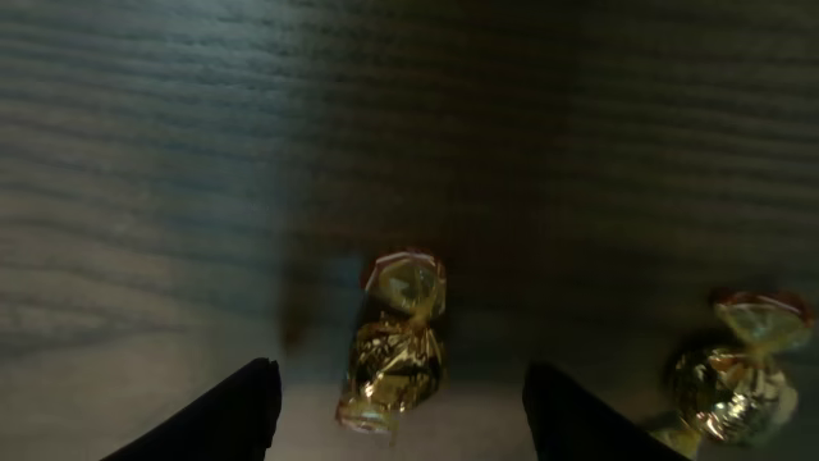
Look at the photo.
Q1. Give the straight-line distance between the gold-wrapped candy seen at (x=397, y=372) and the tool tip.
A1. Approx. 0.8 centimeters

